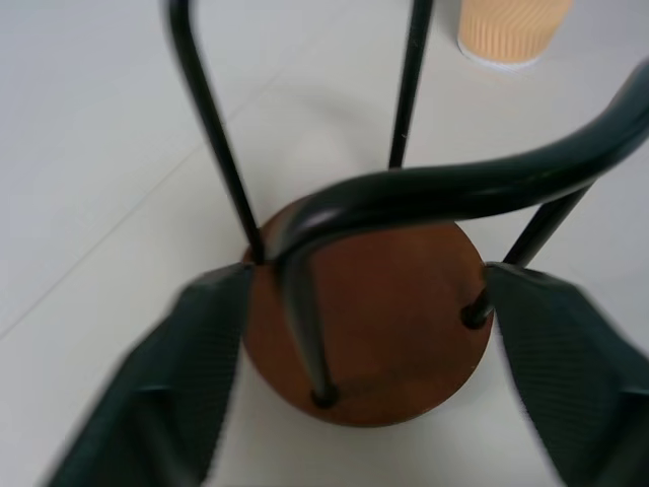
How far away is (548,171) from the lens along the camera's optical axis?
0.056 meters

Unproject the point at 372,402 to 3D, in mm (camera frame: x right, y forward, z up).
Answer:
(17, 143, -56)

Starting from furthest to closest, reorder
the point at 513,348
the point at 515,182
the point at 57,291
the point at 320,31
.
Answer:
the point at 320,31, the point at 57,291, the point at 513,348, the point at 515,182

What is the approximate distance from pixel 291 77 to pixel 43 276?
189 mm

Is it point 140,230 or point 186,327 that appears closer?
point 186,327

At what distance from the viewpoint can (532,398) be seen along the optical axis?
0.257ft

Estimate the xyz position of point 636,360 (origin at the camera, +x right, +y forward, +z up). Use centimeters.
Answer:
(4.8, 6.1, -1.8)

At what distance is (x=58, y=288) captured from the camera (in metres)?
0.204

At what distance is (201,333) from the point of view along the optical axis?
69 millimetres

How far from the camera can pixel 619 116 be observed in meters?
0.061

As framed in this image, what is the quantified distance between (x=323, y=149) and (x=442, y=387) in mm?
145

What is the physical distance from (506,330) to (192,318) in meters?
0.069

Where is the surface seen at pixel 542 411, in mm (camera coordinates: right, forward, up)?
(41, 75, -32)

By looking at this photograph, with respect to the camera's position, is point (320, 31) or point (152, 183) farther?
point (320, 31)

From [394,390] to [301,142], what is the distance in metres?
0.150

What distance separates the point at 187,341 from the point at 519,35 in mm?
253

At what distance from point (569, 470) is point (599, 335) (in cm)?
2.5

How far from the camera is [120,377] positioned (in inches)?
2.48

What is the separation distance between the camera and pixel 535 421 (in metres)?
0.077

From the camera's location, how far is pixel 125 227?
0.219m

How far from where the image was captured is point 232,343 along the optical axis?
82 mm

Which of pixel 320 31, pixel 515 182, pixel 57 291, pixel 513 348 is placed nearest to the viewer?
pixel 515 182

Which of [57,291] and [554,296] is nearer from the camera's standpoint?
[554,296]
